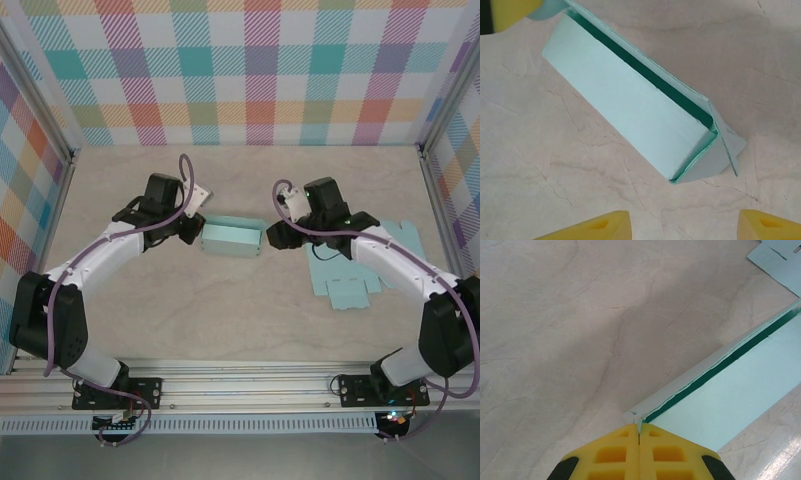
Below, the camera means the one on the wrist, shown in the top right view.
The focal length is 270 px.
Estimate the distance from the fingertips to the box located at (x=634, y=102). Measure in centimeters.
9.5
